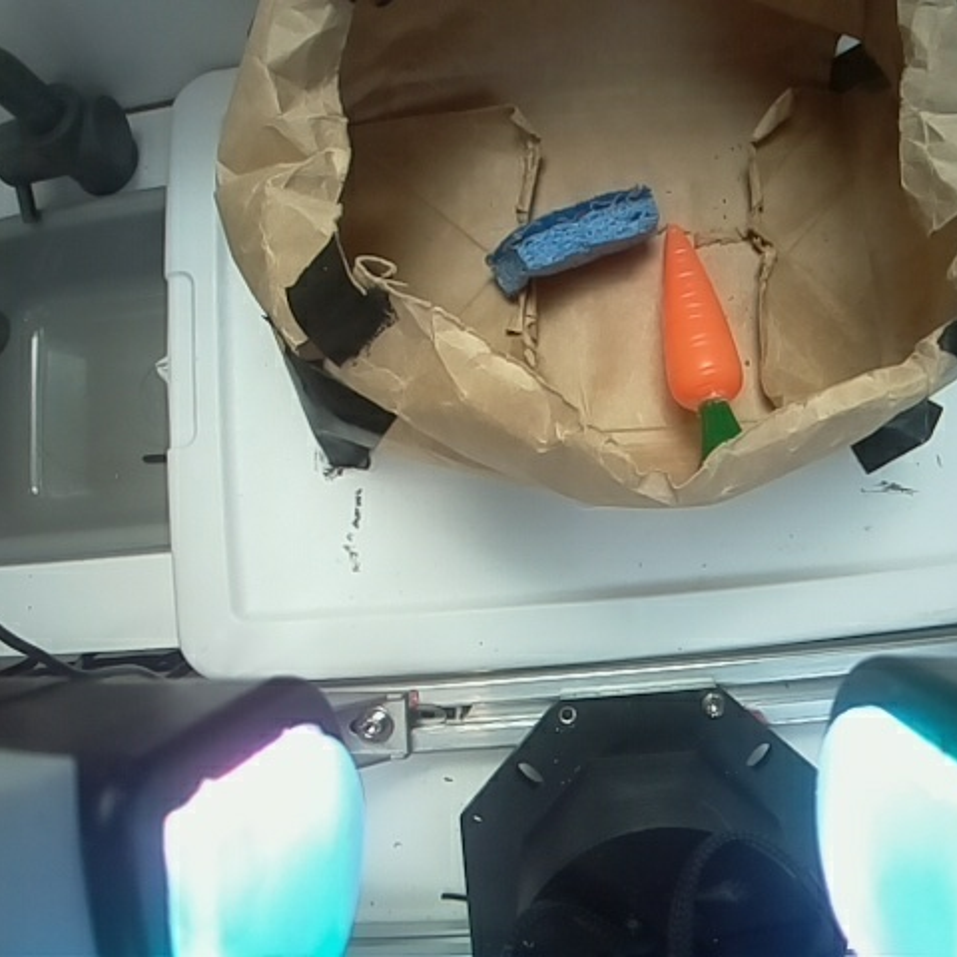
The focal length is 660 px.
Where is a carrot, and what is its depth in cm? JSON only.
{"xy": [696, 329], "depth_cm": 26.0}
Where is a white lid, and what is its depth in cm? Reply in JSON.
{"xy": [555, 581], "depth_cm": 29.0}
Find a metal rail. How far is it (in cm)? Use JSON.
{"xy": [794, 688], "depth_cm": 28.3}
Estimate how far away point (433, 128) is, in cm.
30.2
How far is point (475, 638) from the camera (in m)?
0.29
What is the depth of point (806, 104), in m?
0.29
